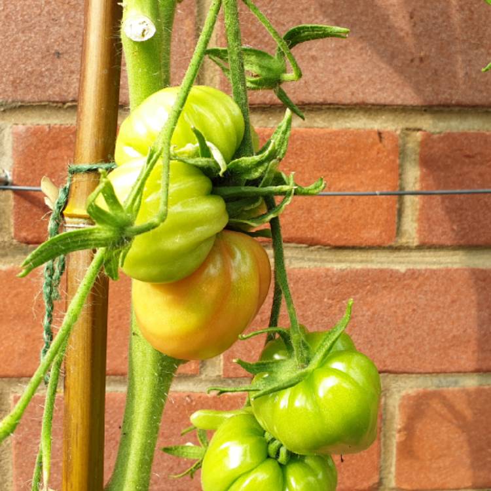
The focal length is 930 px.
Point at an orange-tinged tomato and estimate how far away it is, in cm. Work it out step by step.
Pixel: (205, 300)
Opposite edges: (149, 342), (267, 255)
Apparent span = sqrt((267 - 149)**2 + (342 - 255)**2) = 147 px
Real span ~ 5.8 cm
Distance from the camera = focal length * real span / apparent span = 930 * 5.8 / 147 = 36.7 cm
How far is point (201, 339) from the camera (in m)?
0.373
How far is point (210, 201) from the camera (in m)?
0.350
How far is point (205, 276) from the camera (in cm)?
36.7
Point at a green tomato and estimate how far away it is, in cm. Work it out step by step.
Pixel: (323, 402)
Opposite edges: (262, 425), (380, 380)
Apparent span = sqrt((380 - 262)**2 + (425 - 380)**2) = 126 px
Real span ~ 5.2 cm
Distance from the camera = focal length * real span / apparent span = 930 * 5.2 / 126 = 38.4 cm
